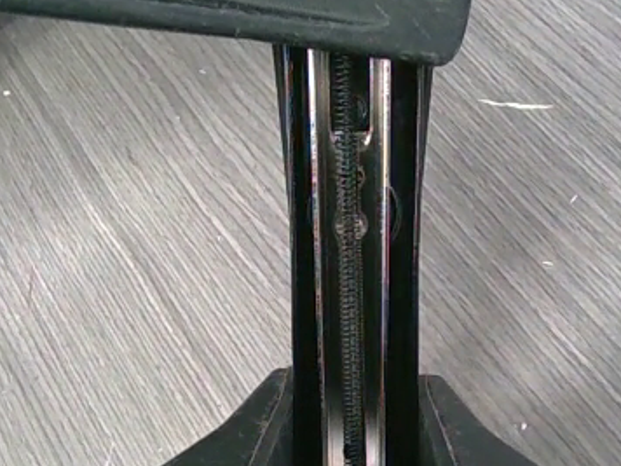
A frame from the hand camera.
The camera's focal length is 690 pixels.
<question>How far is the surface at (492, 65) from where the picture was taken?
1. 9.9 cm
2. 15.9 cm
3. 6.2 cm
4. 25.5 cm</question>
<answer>4.</answer>
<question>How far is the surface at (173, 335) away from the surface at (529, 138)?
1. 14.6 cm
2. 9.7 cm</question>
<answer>1.</answer>
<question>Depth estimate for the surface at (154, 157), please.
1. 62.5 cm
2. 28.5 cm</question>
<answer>2.</answer>
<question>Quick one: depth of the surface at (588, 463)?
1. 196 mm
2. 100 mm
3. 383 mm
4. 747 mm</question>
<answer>1.</answer>
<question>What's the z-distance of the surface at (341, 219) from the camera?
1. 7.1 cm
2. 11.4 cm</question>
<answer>2.</answer>
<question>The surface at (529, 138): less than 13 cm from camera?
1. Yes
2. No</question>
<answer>2.</answer>
